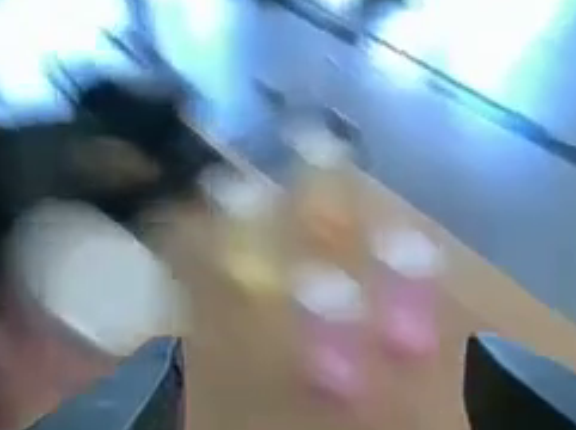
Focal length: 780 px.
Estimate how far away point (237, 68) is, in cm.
261.5
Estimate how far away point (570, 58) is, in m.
2.44
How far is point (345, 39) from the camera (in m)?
2.69
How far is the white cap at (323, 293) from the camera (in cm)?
32.6
